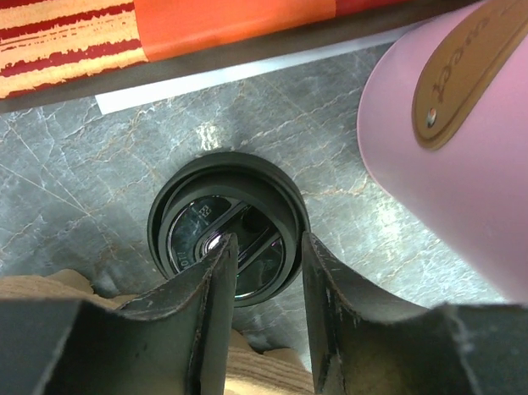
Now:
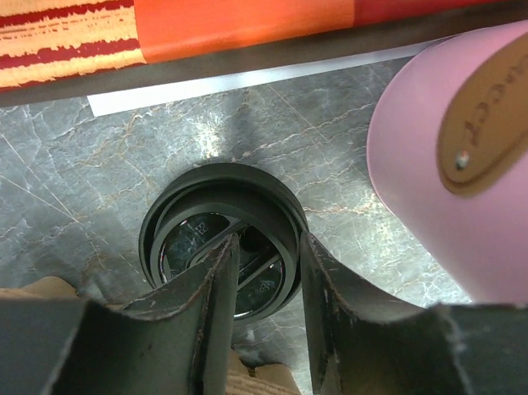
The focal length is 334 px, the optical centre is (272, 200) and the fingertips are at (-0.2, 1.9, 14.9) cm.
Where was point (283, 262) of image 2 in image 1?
[283, 240]
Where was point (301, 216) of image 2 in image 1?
[299, 199]
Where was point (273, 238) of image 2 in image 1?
[273, 217]
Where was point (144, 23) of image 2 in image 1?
[144, 24]
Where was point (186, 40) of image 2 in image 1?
[184, 37]
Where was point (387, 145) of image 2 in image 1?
[374, 122]
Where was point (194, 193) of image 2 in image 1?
[197, 179]
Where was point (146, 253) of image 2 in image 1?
[154, 240]
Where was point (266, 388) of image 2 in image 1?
[273, 364]
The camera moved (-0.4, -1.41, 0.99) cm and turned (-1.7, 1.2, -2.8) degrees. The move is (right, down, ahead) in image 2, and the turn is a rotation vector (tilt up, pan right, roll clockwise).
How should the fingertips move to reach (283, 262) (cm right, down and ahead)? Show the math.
Same point in image 1: (283, 240)
Lens distortion: small
Without the rotation = (283, 240) rotated by (1.7, -1.2, 2.8) degrees = (274, 230)
Parallax in y = 230 - 262 = -32 px
Pixels from centre = 230 - 200 = 30 px
Depth = (focal length × move down - pixels from centre × move ahead) / parallax = (334 × (-1.41) - 30 × 0.99) / (-32) = (-470.94 - 29.7) / (-32) = -500.64 / (-32) = 15.6 cm
Right of the camera = (x - centre x) × depth / focal length = (283 - 272) × 15.6 / 334 = 0.5 cm
Down from the camera = (y - centre y) × depth / focal length = (262 - 200) × 15.6 / 334 = 2.9 cm
Offset = (right, down, depth) - fingertips = (0.5, 2.9, 15.6) - (-0.2, 1.9, 14.9) = (0.7, 1.0, 0.7) cm
Between the fingers? maybe
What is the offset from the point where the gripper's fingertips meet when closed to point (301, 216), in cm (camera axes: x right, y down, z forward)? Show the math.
Same point in image 1: (299, 199)
Lens distortion: small
Without the rotation = (299, 199) rotated by (1.7, -1.2, 2.8) degrees = (292, 190)
Parallax in y = 190 - 216 = -26 px
Pixels from centre = 190 - 200 = -10 px
Depth = (focal length × move down - pixels from centre × move ahead) / parallax = (334 × (-1.41) - (-10) × 0.99) / (-26) = (-470.94 - (-9.9)) / (-26) = -461.04 / (-26) = 17.7 cm
Right of the camera = (x - centre x) × depth / focal length = (301 - 272) × 17.7 / 334 = 1.5 cm
Down from the camera = (y - centre y) × depth / focal length = (216 - 200) × 17.7 / 334 = 0.8 cm
Offset = (right, down, depth) - fingertips = (1.5, 0.8, 17.7) - (-0.2, 1.9, 14.9) = (1.7, -1.1, 2.8) cm
Between the fingers? no
